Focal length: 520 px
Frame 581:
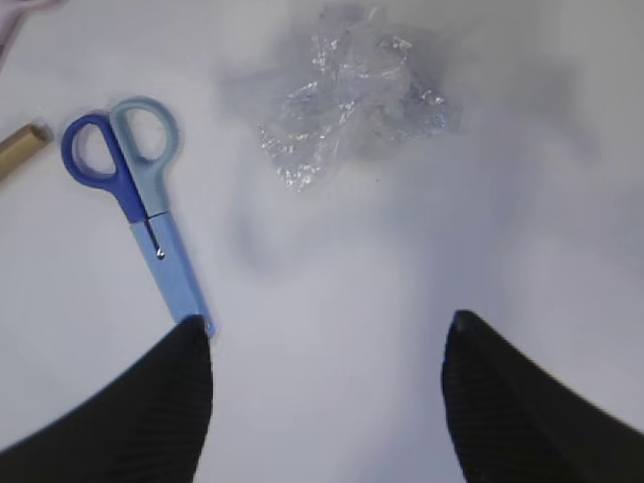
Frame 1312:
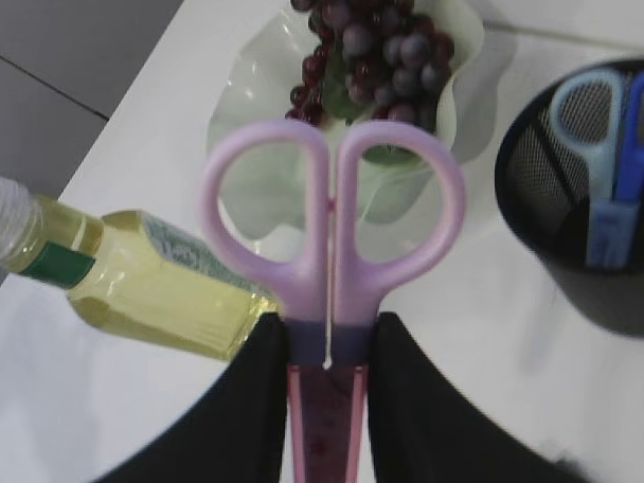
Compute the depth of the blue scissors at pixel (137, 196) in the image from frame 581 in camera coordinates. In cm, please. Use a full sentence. The camera depth at the blue scissors at pixel (137, 196) in the image from frame 581 is 25.1 cm.
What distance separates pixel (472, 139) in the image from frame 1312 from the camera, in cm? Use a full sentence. Pixel (472, 139) in the image from frame 1312 sits 34.4 cm from the camera.
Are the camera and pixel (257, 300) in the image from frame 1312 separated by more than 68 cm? no
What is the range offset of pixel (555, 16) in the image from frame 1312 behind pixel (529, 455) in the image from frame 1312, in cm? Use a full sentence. From the viewpoint, pixel (555, 16) in the image from frame 1312 is farther than pixel (529, 455) in the image from frame 1312 by approximately 27.0 cm.
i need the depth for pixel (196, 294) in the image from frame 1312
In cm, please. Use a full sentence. Pixel (196, 294) in the image from frame 1312 lies at roughly 31.8 cm from the camera.
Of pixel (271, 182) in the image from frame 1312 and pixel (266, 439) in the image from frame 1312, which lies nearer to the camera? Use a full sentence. For pixel (271, 182) in the image from frame 1312 versus pixel (266, 439) in the image from frame 1312, closer to the camera is pixel (266, 439) in the image from frame 1312.
